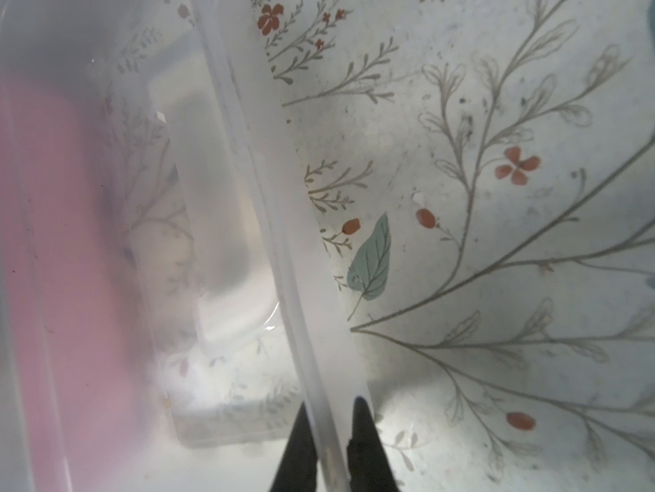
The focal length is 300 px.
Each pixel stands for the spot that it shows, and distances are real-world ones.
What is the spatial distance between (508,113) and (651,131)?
0.122 feet

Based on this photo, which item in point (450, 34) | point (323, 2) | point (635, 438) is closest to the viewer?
point (635, 438)

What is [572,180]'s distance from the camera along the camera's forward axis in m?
0.092

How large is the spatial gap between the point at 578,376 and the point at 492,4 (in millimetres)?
117

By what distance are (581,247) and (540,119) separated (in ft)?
0.132

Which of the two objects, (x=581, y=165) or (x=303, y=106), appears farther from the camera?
(x=303, y=106)

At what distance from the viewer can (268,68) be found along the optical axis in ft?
0.474

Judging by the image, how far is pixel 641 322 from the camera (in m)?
0.085

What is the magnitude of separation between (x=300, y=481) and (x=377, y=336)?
6.6 cm

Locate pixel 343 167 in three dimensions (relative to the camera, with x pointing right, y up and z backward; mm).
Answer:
(7, 31, -129)

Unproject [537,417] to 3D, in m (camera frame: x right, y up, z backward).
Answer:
(0.069, -0.052, -0.098)

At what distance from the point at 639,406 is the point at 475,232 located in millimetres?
65

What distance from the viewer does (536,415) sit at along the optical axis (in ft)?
0.321

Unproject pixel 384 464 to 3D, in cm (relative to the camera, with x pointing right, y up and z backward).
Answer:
(1.3, -4.5, -6.7)

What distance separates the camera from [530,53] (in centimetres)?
9.6

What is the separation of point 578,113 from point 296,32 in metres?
0.116

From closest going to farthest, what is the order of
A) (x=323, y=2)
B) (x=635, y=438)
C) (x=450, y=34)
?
(x=635, y=438) → (x=450, y=34) → (x=323, y=2)

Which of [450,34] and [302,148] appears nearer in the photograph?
[450,34]

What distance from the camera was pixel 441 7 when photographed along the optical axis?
10.8 centimetres

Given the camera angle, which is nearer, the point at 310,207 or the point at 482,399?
the point at 482,399

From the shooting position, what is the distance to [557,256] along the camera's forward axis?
3.71 inches

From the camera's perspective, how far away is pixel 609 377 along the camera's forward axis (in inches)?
3.50

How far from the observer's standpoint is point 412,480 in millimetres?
118
